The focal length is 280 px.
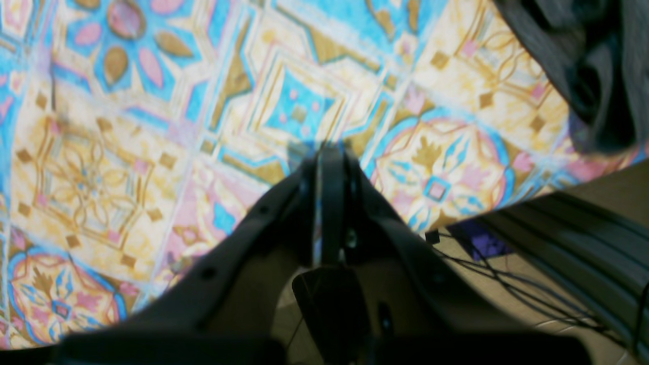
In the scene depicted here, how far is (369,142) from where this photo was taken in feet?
0.498

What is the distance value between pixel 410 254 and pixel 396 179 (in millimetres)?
95

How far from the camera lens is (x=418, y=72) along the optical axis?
142 millimetres

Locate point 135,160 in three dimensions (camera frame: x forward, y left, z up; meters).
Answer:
(0.152, 0.108, 0.013)

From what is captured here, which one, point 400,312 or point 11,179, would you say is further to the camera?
point 11,179

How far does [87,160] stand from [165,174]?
0.043m

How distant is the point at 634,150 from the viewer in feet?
0.502

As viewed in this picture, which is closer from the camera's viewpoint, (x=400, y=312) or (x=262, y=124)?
(x=400, y=312)

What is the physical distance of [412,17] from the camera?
0.441 ft

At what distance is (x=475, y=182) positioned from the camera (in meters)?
0.160

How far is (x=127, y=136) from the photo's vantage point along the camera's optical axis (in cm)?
14.8

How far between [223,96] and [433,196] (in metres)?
0.129

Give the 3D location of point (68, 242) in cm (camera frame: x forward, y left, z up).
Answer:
(16.6, 16.0, -3.5)

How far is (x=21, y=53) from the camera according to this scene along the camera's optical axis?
13.5 centimetres

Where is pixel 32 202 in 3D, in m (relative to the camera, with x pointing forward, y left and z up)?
(0.158, 0.174, -0.010)

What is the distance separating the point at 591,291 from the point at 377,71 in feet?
0.844

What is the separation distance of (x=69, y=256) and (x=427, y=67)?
0.238 metres

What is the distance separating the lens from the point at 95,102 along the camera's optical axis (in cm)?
14.3

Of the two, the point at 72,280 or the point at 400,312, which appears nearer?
the point at 400,312

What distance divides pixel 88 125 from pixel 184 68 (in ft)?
0.204

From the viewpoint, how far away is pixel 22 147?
149 mm
